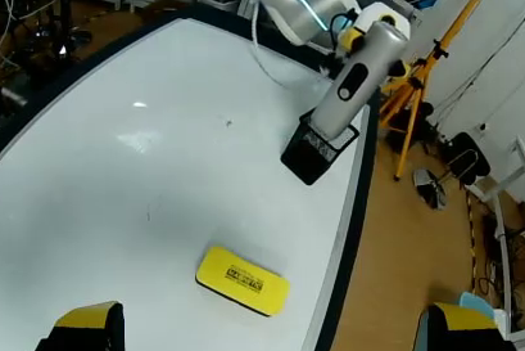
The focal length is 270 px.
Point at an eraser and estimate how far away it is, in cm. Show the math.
Position in the image: (241, 279)
Endpoints: (201, 261), (285, 303)
Span in the image = √((285 - 201)² + (303 - 261)²) = 94 px
Actual span ≈ 11.2 cm
Distance = focal length · actual span / span in the image = 270 · 11.2 / 94 = 32.2 cm
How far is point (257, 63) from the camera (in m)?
0.602
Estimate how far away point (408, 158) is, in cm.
197.9
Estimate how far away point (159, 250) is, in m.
0.317
